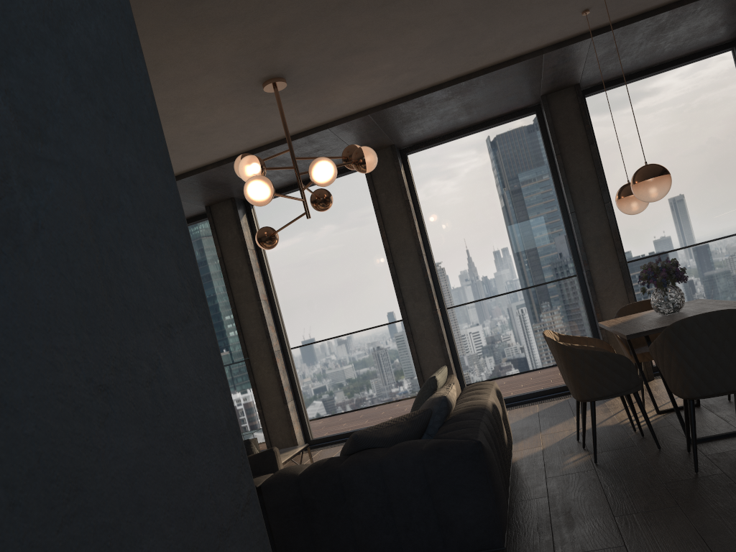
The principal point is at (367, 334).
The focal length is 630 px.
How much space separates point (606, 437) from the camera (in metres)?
4.58

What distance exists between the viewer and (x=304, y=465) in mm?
3259

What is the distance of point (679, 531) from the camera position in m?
2.75

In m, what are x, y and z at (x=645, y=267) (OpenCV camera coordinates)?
(1.92, -0.46, 4.39)

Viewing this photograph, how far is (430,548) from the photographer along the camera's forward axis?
2.93 meters

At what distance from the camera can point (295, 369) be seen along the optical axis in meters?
7.46

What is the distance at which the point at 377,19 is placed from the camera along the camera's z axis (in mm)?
3997

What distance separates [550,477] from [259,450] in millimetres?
2425

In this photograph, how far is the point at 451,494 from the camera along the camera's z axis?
287cm

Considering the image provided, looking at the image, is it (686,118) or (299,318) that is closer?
(686,118)

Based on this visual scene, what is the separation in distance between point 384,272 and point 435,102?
2031 mm

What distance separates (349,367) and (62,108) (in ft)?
22.1

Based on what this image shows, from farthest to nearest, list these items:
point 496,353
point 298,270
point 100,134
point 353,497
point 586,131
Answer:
point 298,270
point 496,353
point 586,131
point 353,497
point 100,134

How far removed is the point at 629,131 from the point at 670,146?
423 millimetres

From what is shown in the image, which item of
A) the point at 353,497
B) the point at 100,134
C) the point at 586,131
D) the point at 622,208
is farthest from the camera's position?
the point at 586,131

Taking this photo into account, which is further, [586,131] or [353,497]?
[586,131]

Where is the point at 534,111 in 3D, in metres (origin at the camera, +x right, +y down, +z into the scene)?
(1.73, -2.31, 6.60)

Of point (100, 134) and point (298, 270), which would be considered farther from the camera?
point (298, 270)

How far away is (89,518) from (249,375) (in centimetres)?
689

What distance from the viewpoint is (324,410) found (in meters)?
7.41

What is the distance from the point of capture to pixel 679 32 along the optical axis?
18.1 ft

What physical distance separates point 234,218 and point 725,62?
528 centimetres

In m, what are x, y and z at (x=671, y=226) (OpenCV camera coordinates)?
(3.06, -1.09, 6.39)
